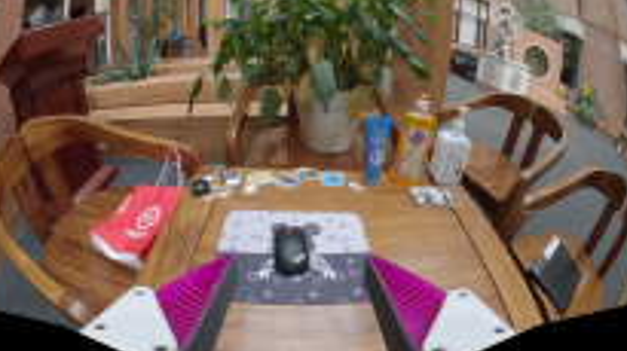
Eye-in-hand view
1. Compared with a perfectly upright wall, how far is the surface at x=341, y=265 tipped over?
89°
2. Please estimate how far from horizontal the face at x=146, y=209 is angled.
17°
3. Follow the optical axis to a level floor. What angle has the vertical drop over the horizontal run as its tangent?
33°
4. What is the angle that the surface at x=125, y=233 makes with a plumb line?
71°
